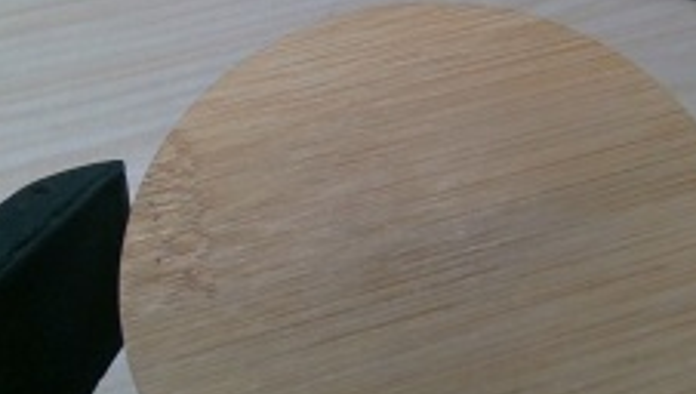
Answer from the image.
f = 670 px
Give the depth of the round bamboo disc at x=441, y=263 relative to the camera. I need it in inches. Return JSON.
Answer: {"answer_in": 2.9}
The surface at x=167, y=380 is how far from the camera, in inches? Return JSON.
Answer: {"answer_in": 2.8}
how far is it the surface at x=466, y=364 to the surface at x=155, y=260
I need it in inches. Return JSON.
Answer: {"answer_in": 1.4}
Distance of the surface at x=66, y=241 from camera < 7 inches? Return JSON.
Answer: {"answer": true}
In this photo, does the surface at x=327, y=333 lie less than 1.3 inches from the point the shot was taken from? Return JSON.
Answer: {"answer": false}
